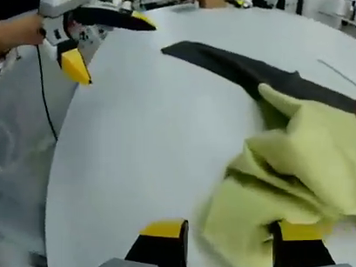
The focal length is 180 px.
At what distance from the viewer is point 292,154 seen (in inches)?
3.93

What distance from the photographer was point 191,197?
0.16m

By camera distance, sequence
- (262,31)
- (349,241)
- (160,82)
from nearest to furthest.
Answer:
(349,241)
(160,82)
(262,31)

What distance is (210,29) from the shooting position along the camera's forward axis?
1.863 ft

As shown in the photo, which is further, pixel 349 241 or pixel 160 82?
pixel 160 82

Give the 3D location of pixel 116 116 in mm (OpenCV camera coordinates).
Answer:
(-97, -26, 276)

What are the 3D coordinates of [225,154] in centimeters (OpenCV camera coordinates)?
(4.9, 2.2, 18.4)

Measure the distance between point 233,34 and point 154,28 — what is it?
0.35 m

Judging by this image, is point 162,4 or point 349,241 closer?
point 349,241

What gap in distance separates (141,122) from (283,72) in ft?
0.85

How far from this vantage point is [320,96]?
0.22m

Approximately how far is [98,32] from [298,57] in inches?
46.05

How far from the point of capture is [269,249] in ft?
0.32

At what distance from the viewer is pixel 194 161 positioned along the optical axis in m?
0.19

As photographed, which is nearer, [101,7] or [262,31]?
[101,7]

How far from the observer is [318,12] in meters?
1.68

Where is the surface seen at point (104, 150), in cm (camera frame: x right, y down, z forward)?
(-9.6, 2.1, 22.6)

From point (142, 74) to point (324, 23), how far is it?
3073mm

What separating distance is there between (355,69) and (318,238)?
1.592 feet

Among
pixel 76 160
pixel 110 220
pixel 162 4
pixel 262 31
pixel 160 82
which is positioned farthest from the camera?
pixel 162 4

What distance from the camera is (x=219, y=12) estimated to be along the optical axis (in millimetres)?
840

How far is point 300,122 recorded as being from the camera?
0.350 ft

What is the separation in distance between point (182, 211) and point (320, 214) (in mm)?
111
